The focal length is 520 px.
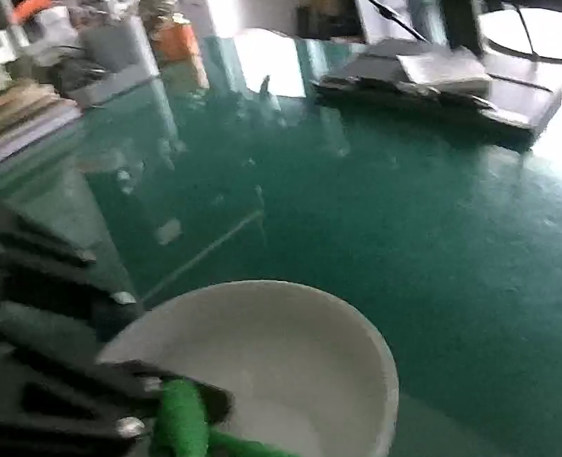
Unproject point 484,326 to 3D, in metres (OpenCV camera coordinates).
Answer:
(0.105, 0.045, 0.248)

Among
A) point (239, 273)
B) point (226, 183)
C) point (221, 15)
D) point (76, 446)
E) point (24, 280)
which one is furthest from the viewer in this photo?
point (221, 15)

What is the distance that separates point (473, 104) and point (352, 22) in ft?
5.925

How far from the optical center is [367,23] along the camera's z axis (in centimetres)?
204.5

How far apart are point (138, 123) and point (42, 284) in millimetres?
409

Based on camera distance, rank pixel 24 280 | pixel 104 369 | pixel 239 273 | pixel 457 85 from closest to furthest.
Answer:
1. pixel 104 369
2. pixel 24 280
3. pixel 239 273
4. pixel 457 85

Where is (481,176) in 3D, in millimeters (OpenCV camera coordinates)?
(146, -43, 361)

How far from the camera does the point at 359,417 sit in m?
0.171

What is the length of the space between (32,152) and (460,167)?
48.0 cm

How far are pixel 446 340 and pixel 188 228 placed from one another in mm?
195

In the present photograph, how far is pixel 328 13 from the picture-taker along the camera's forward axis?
2.076 meters

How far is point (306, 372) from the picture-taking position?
201 millimetres

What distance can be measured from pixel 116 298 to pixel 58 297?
0.079ft

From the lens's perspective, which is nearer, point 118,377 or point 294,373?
point 118,377

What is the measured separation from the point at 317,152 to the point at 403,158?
0.229ft

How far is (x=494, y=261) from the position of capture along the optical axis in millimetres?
286

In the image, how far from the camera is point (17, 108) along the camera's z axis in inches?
23.28

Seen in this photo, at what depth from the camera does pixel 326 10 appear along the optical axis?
2077mm

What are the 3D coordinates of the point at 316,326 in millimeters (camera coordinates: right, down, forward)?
(14, 38, 201)

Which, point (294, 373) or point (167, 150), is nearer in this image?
point (294, 373)

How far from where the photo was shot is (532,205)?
12.84 inches

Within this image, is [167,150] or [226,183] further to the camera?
[167,150]

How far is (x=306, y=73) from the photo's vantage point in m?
0.591
